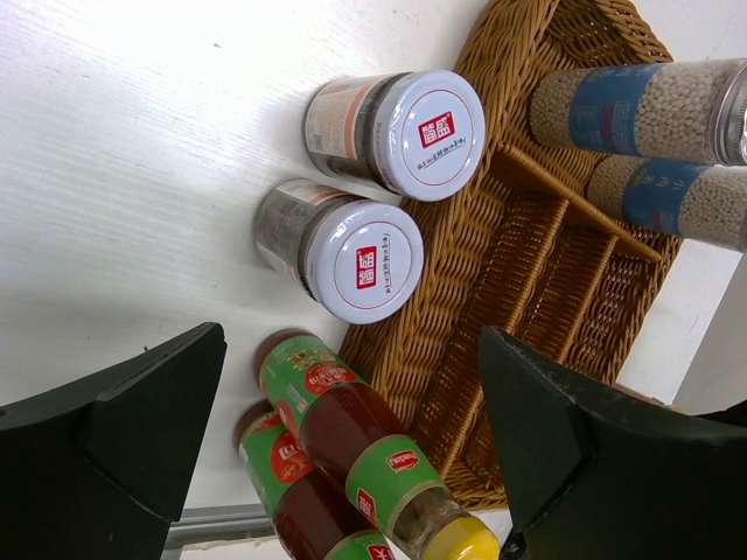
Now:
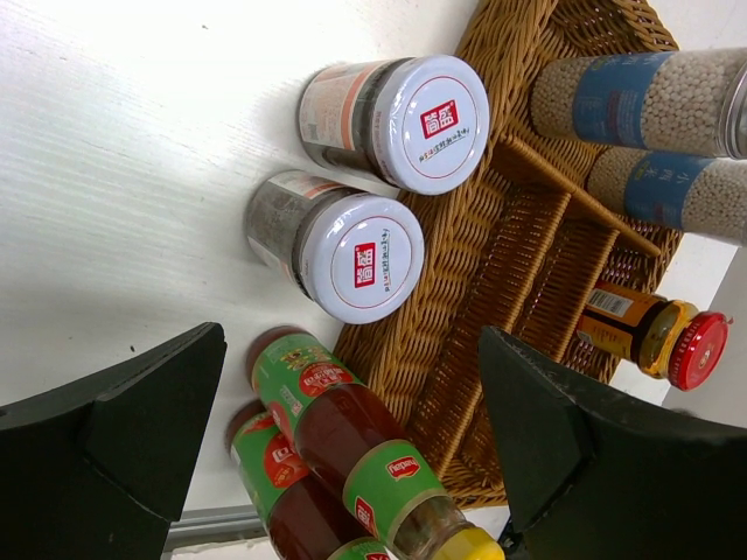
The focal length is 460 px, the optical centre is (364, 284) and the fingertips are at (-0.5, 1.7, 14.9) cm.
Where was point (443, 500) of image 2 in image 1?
[441, 492]
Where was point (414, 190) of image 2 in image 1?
[414, 197]
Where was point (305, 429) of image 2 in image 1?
[310, 426]
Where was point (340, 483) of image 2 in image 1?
[342, 476]
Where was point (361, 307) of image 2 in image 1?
[363, 308]
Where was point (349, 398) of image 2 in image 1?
[352, 396]
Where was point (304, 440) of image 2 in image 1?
[309, 437]
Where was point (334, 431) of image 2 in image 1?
[337, 426]
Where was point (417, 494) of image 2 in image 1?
[415, 485]
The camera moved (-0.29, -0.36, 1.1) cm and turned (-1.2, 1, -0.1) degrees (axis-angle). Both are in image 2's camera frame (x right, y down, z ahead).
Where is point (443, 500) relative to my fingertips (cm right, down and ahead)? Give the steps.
Same point in image 1: (441, 492)
Lens distortion: small
Corrected for the turn = (441, 492) rotated by (1.2, -1, 0.1) degrees = (432, 480)
Disparity in y = 480 - 500 = -20 px
Pixels from centre = 480 - 284 = 196 px
Depth = (focal length × move down - pixels from centre × move ahead) / disparity = (460 × (-0.36) - 196 × 1.1) / (-20) = (-165.6 - 215.6) / (-20) = -381.2 / (-20) = 19.1 cm
Right of the camera = (x - centre x) × depth / focal length = (443 - 364) × 19.1 / 460 = 3.3 cm
Down from the camera = (y - centre y) × depth / focal length = (500 - 284) × 19.1 / 460 = 9.0 cm
Offset = (right, down, depth) - fingertips = (3.3, 9.0, 19.1) - (-0.5, 1.7, 14.9) = (3.8, 7.3, 4.2) cm
Would closing now pinch that exact spot? no
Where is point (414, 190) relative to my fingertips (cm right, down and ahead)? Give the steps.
Same point in image 1: (414, 197)
Lens distortion: small
Corrected for the turn = (414, 197) rotated by (1.2, -1, 0.1) degrees = (406, 187)
Disparity in x = 406 - 414 = -8 px, too small to triangulate
Estimated depth ≈ 21.1 cm
Right of the camera = (x - centre x) × depth / focal length = (414 - 364) × 21.1 / 460 = 2.3 cm
Down from the camera = (y - centre y) × depth / focal length = (190 - 284) × 21.1 / 460 = -4.3 cm
Offset = (right, down, depth) - fingertips = (2.3, -4.3, 21.1) - (-0.5, 1.7, 14.9) = (2.8, -6.0, 6.2) cm
Would closing now pinch that exact spot? no
